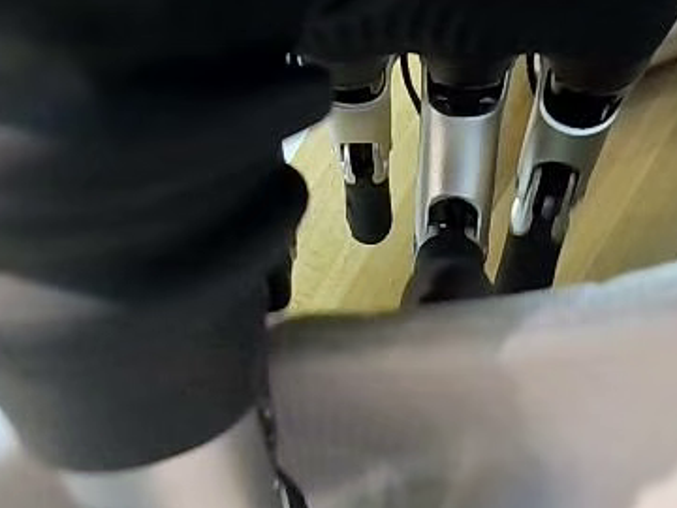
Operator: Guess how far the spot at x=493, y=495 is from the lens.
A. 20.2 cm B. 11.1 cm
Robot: B
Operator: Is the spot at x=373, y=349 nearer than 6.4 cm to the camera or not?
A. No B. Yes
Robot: A
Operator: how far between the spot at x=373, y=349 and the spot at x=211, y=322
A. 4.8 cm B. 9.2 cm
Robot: A
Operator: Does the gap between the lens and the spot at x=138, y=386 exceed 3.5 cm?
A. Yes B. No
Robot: A
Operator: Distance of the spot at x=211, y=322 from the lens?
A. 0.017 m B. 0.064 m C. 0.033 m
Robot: B
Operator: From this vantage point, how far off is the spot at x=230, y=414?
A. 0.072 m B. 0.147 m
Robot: A
